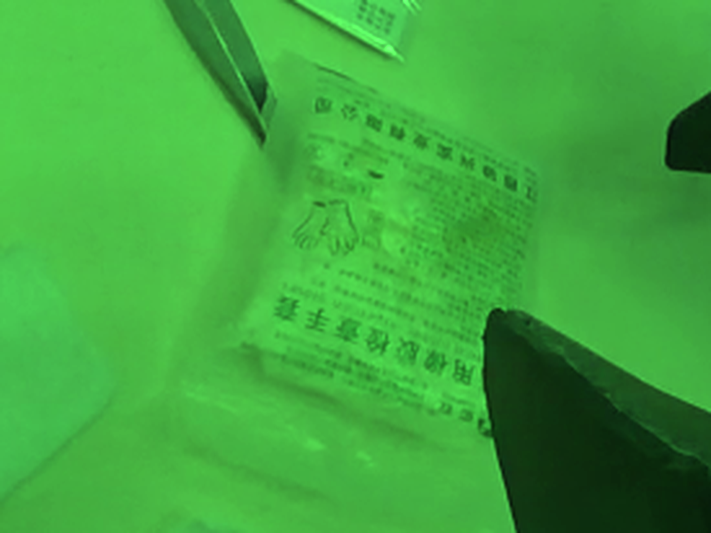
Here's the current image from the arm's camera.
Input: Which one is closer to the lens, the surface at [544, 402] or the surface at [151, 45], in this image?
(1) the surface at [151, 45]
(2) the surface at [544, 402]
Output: (2)
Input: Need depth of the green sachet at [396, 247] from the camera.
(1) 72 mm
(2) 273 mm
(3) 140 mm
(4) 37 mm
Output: (2)
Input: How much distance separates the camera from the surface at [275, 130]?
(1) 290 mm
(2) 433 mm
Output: (1)
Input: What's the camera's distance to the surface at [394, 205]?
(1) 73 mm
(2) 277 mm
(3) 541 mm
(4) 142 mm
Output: (2)
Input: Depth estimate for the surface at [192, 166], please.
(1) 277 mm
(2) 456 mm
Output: (1)
